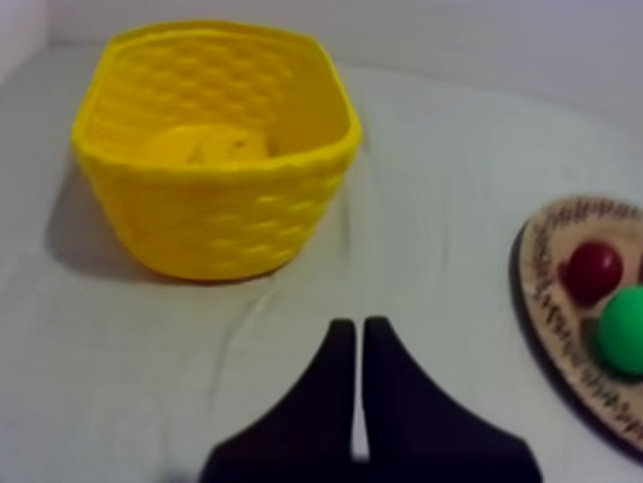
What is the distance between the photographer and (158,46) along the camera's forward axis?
432mm

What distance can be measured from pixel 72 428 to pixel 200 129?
0.33 metres

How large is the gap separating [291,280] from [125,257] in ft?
0.44

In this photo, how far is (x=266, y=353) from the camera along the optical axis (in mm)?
328

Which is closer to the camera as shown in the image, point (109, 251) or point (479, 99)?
point (109, 251)

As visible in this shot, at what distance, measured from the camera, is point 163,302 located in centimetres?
34.8

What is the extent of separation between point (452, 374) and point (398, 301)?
7.4 centimetres

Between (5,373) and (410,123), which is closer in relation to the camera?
(5,373)

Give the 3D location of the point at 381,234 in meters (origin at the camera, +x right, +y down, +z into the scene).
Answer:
(0.052, -0.006, 0.431)

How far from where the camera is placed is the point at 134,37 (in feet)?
1.33

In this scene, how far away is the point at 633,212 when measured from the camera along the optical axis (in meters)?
0.49

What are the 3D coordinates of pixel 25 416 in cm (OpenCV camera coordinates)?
(-19.1, 11.0, 26.1)

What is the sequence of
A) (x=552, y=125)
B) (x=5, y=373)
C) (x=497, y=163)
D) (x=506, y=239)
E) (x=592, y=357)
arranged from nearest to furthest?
1. (x=5, y=373)
2. (x=592, y=357)
3. (x=506, y=239)
4. (x=497, y=163)
5. (x=552, y=125)

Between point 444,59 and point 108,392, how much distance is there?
1.976ft

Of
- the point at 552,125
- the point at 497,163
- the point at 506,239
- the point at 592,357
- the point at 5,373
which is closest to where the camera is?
the point at 5,373

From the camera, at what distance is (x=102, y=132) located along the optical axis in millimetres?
352

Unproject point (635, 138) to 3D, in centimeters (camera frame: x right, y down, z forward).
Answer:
(50.3, -16.9, 67.0)

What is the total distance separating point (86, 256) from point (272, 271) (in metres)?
0.15

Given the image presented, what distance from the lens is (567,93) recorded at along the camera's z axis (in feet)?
2.20

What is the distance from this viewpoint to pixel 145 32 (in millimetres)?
413

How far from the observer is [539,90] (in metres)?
0.68

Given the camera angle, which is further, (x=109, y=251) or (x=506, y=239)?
(x=506, y=239)

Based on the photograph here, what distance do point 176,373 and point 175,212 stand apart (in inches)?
4.07
